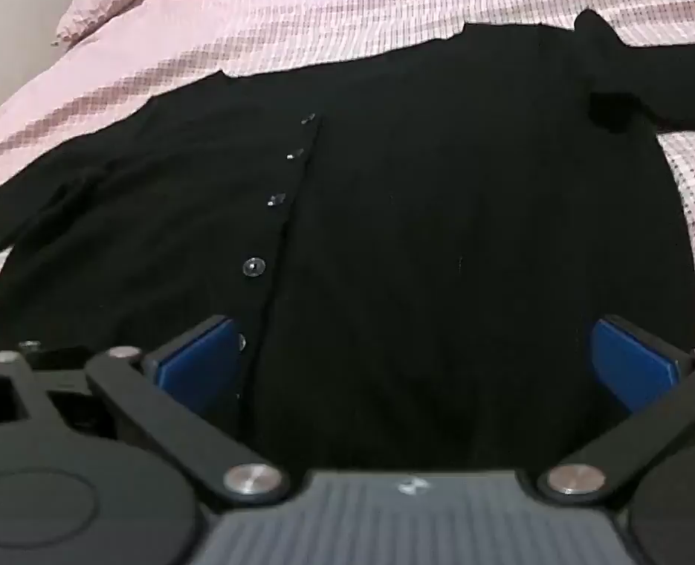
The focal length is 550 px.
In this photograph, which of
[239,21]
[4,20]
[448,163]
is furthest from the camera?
[4,20]

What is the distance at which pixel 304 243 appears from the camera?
0.941 feet

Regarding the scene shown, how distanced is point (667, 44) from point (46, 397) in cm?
45.5

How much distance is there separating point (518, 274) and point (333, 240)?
0.098 meters

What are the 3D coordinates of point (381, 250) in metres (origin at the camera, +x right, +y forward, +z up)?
(0.016, 0.265, 0.015)

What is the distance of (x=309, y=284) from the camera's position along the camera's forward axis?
26.3 cm

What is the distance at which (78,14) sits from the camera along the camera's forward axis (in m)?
1.024

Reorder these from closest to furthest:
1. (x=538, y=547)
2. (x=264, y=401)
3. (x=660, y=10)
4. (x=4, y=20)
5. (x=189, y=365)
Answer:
(x=538, y=547), (x=189, y=365), (x=264, y=401), (x=660, y=10), (x=4, y=20)

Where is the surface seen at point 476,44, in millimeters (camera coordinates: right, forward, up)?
(109, 436, 205)

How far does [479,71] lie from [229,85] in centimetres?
25.3

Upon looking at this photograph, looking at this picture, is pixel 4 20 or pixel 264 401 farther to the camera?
pixel 4 20

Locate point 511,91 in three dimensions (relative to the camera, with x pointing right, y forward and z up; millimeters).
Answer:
(114, 357, 133)

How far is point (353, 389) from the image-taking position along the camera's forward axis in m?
0.214

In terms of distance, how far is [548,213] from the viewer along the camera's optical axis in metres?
0.249

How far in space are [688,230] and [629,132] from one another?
3.61 inches

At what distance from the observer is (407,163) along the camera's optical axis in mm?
318

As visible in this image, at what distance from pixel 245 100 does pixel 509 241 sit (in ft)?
1.045

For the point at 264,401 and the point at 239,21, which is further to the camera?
the point at 239,21

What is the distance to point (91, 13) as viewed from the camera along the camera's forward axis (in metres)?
1.013

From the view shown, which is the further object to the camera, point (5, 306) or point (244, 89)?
point (244, 89)

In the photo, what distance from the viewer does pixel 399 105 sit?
38.3 cm

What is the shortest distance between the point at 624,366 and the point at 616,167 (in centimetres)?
18.7

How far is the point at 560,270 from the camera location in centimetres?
22.1
